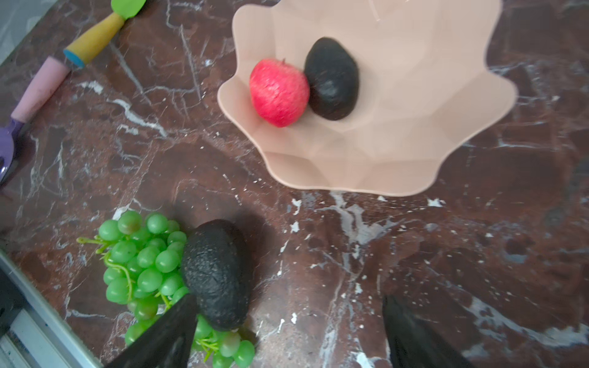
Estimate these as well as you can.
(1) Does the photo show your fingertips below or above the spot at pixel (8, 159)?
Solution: Below.
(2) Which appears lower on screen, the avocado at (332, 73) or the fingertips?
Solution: The fingertips.
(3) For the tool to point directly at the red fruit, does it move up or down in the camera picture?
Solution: Up.
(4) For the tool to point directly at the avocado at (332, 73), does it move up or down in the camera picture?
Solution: Up.
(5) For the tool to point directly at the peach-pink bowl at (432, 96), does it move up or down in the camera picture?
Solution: Up.
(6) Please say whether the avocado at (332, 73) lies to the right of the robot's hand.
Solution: Yep.
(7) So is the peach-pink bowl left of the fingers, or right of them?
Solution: Right.
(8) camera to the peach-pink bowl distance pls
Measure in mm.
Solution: 206 millimetres.
